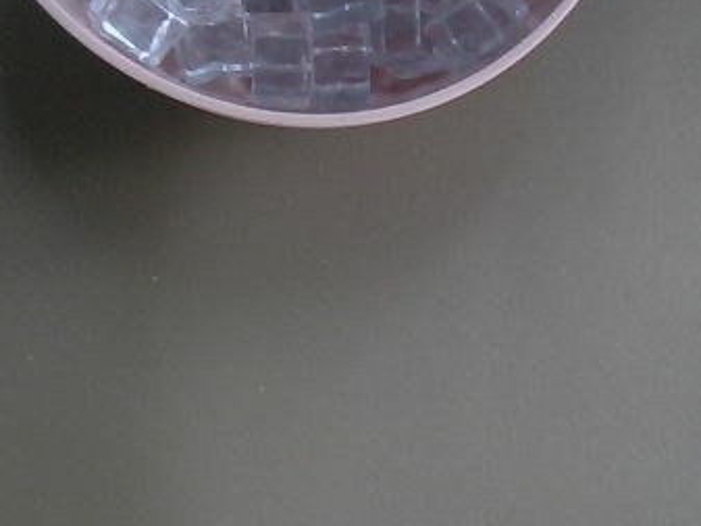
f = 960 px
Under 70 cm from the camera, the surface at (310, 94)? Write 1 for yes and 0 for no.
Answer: 1
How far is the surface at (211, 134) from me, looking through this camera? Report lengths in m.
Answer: about 0.367 m
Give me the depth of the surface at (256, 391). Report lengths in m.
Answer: about 0.362 m
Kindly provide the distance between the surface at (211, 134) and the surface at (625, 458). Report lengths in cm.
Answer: about 20.3 cm
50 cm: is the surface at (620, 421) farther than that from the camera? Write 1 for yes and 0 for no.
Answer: 0
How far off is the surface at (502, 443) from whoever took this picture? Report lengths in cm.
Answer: about 36.8 cm
